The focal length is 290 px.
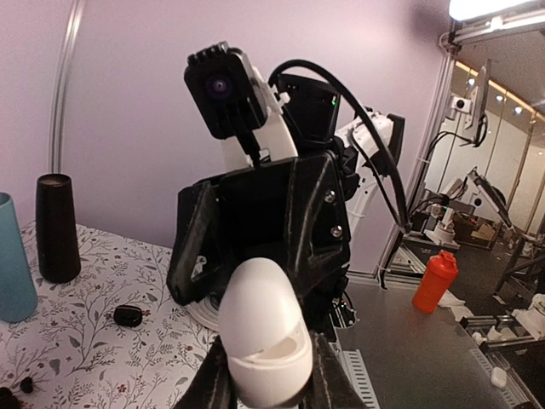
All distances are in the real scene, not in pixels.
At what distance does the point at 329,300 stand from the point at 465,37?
693 mm

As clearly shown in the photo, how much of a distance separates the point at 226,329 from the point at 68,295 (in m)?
0.56

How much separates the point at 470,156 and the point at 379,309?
12.557 feet

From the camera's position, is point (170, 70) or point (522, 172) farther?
point (522, 172)

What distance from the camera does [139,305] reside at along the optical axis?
0.51 meters

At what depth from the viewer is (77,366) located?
328 millimetres

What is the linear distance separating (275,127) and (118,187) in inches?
27.59

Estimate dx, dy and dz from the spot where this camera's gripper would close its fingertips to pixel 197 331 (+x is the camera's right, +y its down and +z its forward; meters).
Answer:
(-0.133, 0.190, 0.397)

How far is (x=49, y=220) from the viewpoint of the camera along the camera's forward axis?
434 millimetres

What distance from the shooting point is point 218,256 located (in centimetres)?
16.7

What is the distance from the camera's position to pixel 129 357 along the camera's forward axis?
0.39m

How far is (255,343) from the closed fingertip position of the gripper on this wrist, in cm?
2.9

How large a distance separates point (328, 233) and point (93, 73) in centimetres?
78.7

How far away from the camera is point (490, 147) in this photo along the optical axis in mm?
3366

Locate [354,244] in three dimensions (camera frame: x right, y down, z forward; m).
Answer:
(0.244, 0.128, 0.807)

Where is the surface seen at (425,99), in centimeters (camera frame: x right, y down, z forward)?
(41.8, -27.1, 67.3)

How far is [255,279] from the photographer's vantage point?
0.08 metres

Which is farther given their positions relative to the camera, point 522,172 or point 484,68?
point 522,172

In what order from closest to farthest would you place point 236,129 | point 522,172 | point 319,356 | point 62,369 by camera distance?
point 319,356 < point 236,129 < point 62,369 < point 522,172

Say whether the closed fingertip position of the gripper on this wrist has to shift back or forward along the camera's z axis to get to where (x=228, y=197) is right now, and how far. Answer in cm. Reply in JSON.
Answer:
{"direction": "forward", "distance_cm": 8.3}

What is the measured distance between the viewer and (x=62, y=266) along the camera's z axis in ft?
1.54

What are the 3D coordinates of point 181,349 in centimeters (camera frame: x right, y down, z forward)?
(-15.0, 25.4, 43.6)

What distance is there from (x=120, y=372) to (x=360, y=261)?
2.271ft

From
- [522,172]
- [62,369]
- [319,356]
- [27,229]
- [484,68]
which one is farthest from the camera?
[522,172]

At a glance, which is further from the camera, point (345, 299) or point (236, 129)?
point (345, 299)

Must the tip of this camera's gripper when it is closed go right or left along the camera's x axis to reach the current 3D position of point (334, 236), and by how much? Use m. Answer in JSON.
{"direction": "right", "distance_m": 0.036}

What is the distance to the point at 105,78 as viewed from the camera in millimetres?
644
